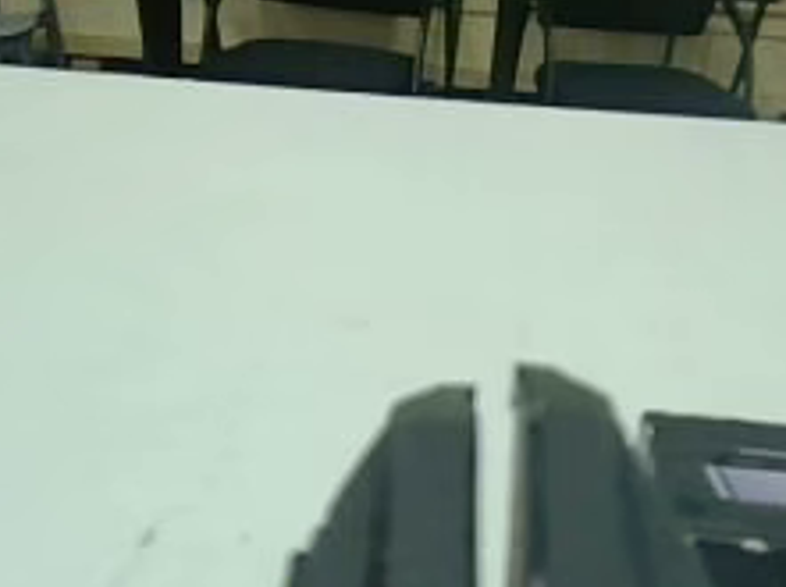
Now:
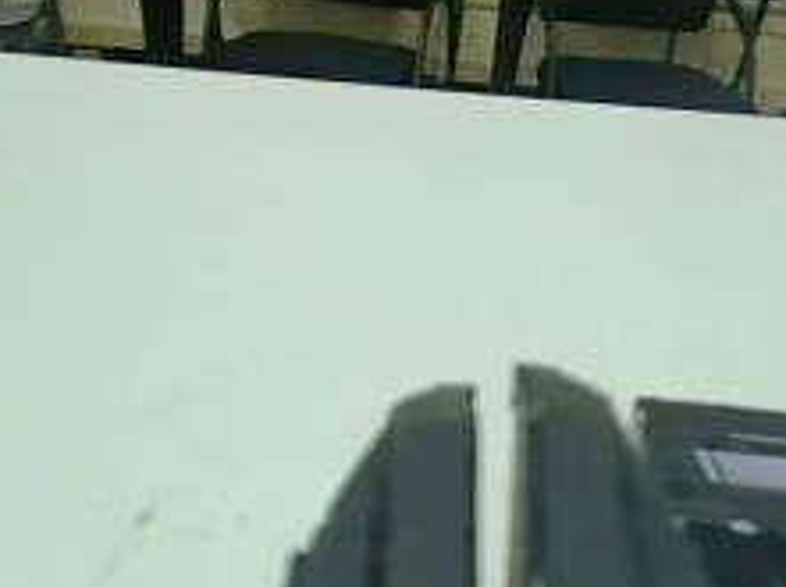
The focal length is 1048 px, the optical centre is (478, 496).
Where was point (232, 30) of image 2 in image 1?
[231, 38]
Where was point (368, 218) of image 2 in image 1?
[368, 229]
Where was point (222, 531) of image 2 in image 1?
[224, 553]
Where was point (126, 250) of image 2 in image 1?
[125, 265]
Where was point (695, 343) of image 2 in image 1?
[700, 353]
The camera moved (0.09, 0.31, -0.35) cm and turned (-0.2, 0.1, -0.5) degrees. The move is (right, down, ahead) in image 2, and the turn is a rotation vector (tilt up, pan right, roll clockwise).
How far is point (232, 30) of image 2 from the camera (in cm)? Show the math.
In image 1: (231, 38)
Lens distortion: small
Without the rotation = (231, 38) rotated by (0.2, -0.1, 0.5) degrees = (233, 31)
Parallax in x = 233 - 232 = 1 px, too small to triangulate
Estimated depth: about 253.2 cm
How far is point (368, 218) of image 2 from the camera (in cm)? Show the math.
In image 1: (368, 229)
Lens distortion: small
Without the rotation = (368, 229) rotated by (0.2, -0.1, 0.5) degrees = (368, 224)
Parallax in y = 224 - 218 = 6 px, too small to triangulate
Estimated depth: about 41.6 cm
